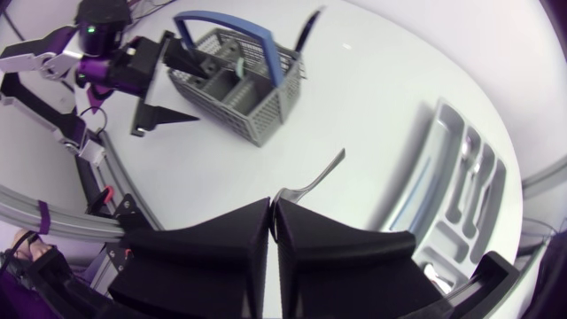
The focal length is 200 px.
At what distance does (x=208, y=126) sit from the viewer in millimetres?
413

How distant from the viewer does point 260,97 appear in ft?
1.16

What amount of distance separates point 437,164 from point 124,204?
65.9 centimetres

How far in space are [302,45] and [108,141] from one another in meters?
0.54

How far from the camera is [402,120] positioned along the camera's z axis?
37.1cm

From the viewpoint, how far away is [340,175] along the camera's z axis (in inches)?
13.63

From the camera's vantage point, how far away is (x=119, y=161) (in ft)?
1.31

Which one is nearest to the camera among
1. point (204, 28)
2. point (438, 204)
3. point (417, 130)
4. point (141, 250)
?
point (141, 250)

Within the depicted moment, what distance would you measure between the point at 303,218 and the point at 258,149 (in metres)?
0.32

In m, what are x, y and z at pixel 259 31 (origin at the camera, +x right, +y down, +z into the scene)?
(-0.019, -0.138, 0.207)

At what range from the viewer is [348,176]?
0.34 m

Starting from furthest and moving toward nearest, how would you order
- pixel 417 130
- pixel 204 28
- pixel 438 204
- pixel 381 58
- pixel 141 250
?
pixel 204 28 → pixel 381 58 → pixel 417 130 → pixel 438 204 → pixel 141 250

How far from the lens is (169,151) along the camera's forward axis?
1.321 feet

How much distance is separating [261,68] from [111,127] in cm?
49.9

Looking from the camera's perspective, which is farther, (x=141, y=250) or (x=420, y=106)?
(x=420, y=106)

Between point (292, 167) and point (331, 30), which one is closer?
point (292, 167)

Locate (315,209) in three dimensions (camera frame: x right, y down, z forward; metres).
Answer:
(0.069, 0.103, 0.330)

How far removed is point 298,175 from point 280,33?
407 mm

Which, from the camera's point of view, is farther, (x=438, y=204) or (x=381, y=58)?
(x=381, y=58)

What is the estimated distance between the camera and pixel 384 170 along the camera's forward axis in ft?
1.11

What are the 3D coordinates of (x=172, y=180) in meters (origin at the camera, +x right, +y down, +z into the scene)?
(-0.214, 0.064, 0.377)

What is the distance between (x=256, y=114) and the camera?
0.28m

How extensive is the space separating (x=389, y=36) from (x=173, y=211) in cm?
73.5
